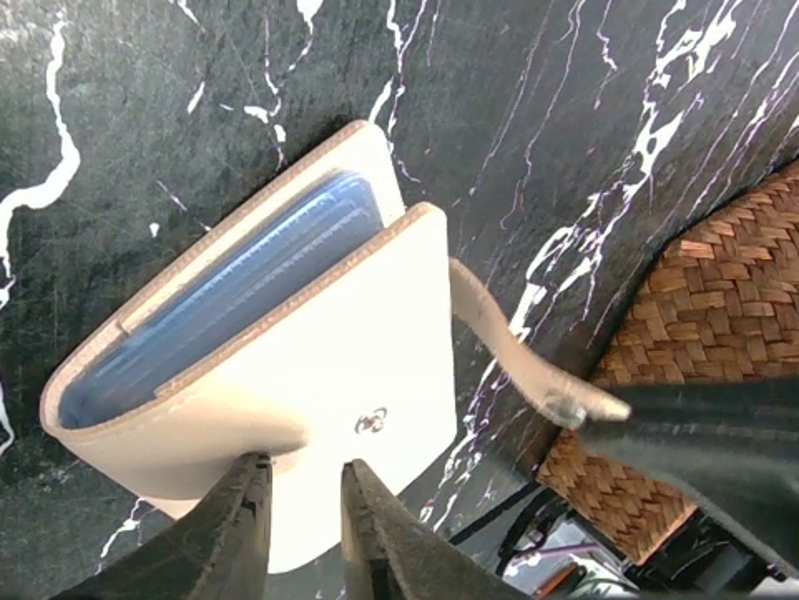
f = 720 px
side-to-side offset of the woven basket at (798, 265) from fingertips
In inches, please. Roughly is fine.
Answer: Right: 8 in
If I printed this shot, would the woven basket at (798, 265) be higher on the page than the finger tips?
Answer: Yes
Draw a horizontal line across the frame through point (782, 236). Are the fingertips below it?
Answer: Yes
